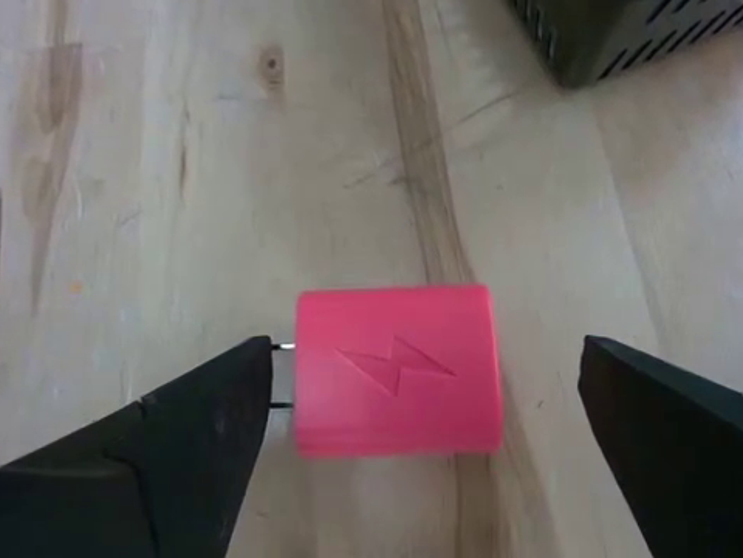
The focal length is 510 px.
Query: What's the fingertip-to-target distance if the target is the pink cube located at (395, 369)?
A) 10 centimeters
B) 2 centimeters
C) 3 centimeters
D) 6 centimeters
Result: B
